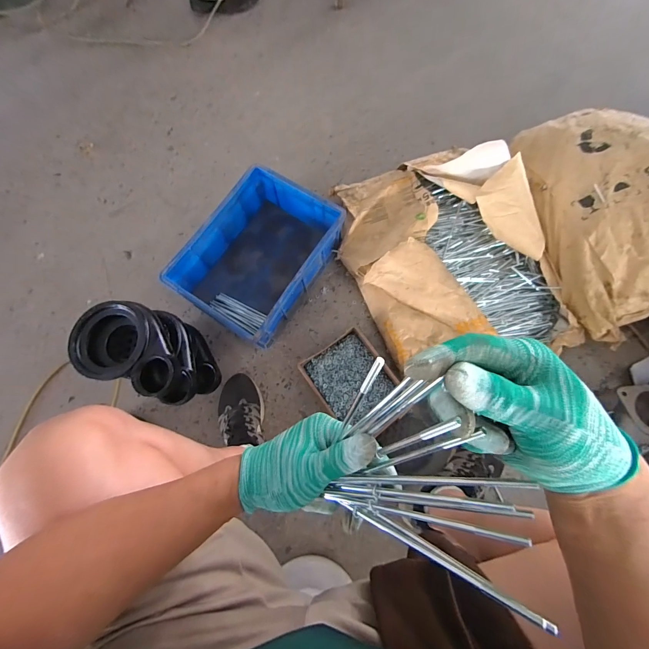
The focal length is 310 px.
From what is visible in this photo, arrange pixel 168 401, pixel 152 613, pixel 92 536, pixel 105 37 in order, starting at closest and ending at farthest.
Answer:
pixel 92 536 → pixel 152 613 → pixel 168 401 → pixel 105 37

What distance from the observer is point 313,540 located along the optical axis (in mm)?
725

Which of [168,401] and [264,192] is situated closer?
[168,401]

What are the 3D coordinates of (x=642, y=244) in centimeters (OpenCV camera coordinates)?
(68.7, -17.5, 64.9)

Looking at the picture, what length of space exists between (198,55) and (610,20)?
1.442 m

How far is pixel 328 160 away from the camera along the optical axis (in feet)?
3.145

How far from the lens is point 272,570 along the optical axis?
1.504 feet

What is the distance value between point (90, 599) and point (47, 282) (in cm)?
92.5

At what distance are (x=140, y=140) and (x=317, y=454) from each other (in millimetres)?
1157

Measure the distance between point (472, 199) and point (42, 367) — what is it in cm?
119.3

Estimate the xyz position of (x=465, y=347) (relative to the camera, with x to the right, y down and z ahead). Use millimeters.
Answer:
(89, 14, 193)

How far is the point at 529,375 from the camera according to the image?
19.9 cm

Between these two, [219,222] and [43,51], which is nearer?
[219,222]

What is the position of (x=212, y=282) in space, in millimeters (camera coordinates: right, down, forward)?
(-319, -124, 880)

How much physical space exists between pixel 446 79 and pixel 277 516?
1382 mm

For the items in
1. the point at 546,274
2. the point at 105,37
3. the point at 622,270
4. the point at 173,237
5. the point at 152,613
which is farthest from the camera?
the point at 105,37

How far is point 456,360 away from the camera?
19.2 centimetres

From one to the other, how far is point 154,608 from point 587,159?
1.100 meters

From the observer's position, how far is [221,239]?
0.811m

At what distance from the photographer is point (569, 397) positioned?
7.35 inches

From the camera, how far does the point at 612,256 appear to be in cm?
67.5

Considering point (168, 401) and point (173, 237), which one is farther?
point (173, 237)

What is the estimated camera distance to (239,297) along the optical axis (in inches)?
34.10
